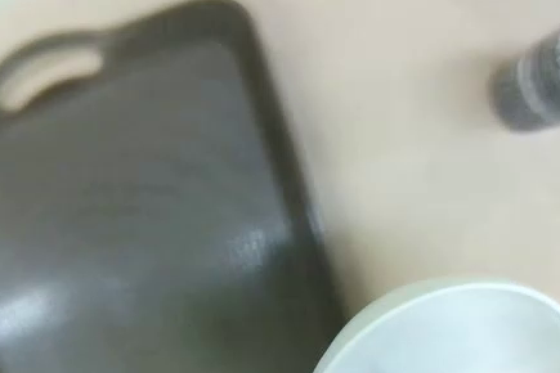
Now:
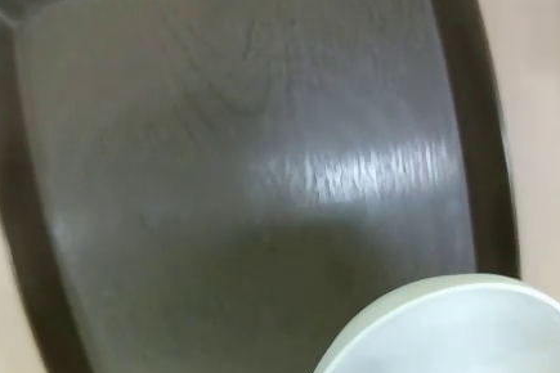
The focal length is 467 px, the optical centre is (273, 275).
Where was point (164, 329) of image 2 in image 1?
out of view
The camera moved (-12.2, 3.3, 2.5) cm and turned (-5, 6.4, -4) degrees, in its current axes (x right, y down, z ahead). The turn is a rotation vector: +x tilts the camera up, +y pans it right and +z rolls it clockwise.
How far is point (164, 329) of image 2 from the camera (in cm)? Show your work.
In image 1: out of view, so can't triangulate
Estimated depth ≈ 27.3 cm
